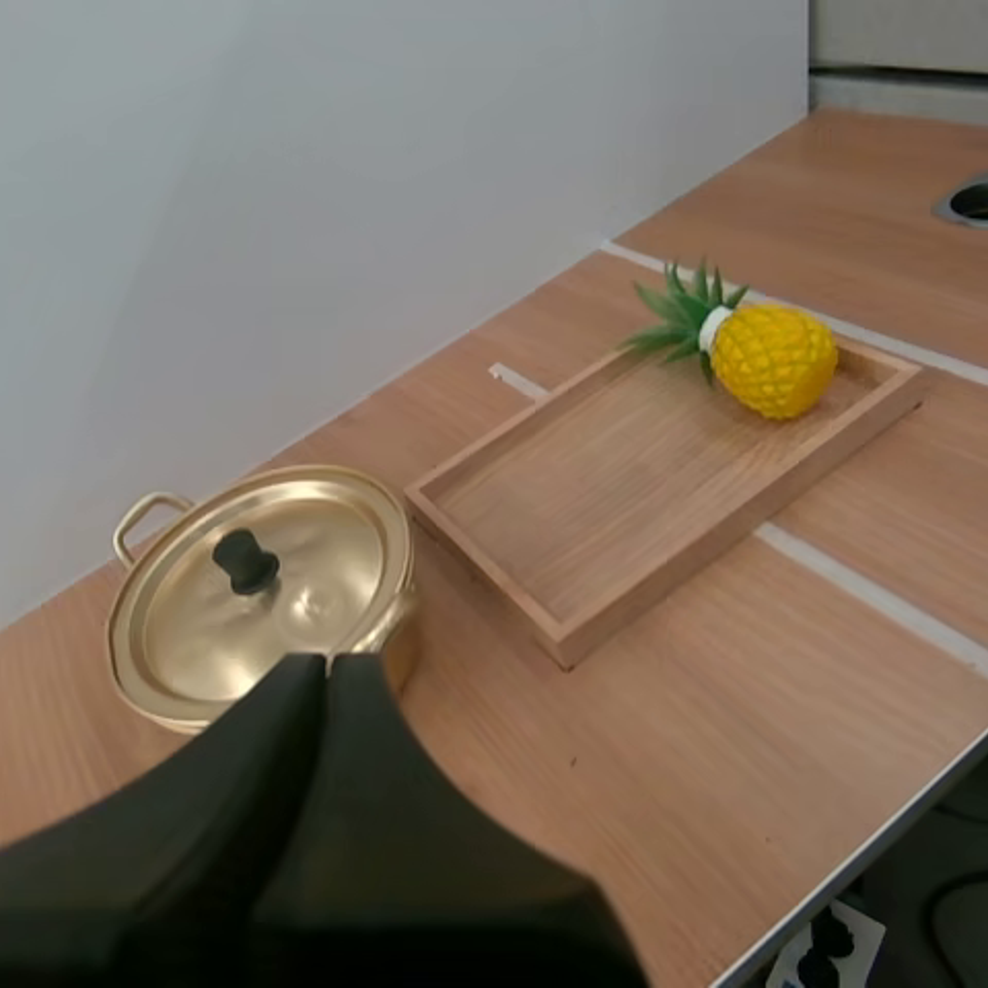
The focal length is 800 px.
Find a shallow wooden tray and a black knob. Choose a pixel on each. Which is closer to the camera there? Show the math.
Shallow wooden tray: pixel (630, 497), depth ≈ 46.3 cm
Black knob: pixel (243, 558), depth ≈ 39.4 cm
Depths: 39.4 < 46.3
Closer to the camera: black knob
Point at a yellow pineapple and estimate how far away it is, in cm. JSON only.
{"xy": [772, 357], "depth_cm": 43.4}
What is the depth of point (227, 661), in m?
0.382
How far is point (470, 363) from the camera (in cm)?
62.9
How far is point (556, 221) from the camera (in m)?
0.654
